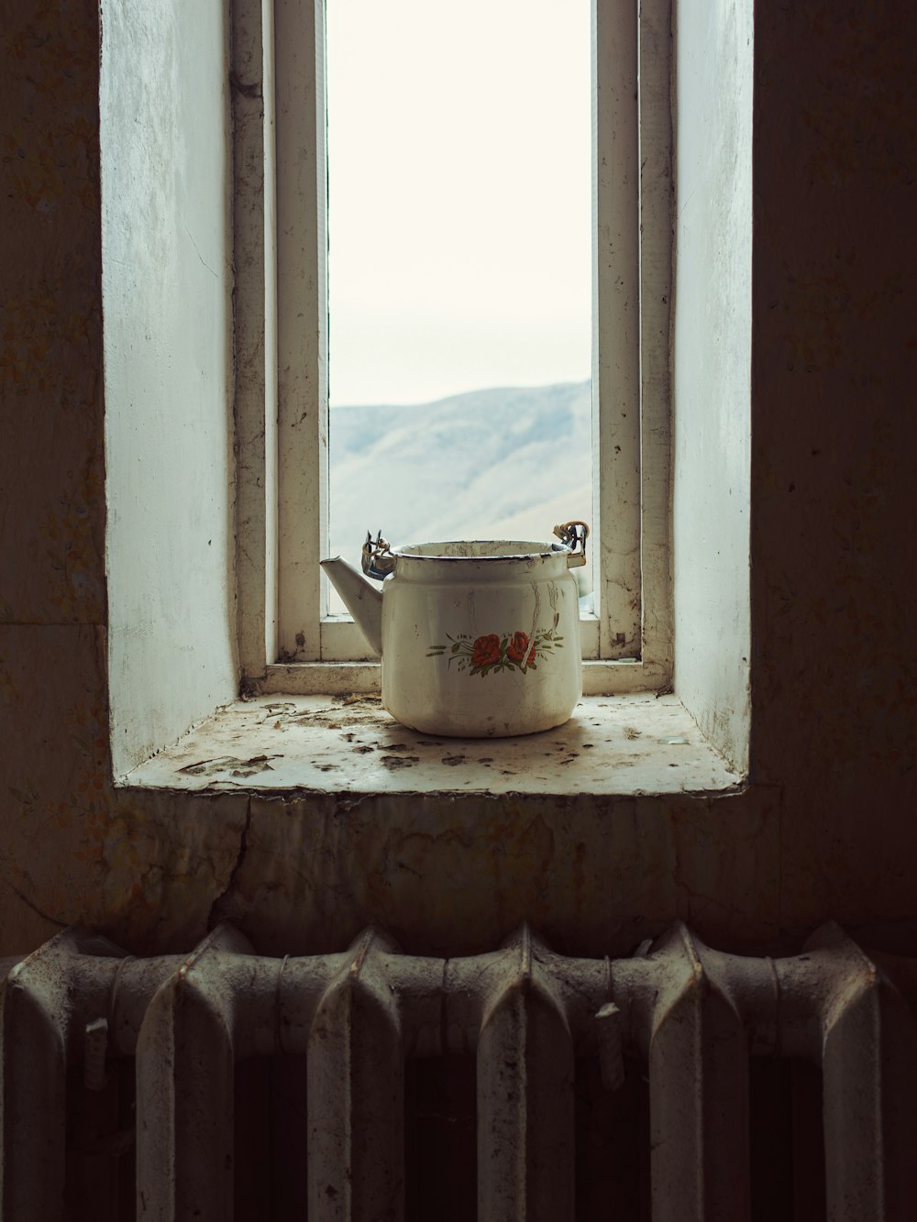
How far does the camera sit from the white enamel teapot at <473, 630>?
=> That's 119.9 centimetres.
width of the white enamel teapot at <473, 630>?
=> I'd put it at 23.0 centimetres.
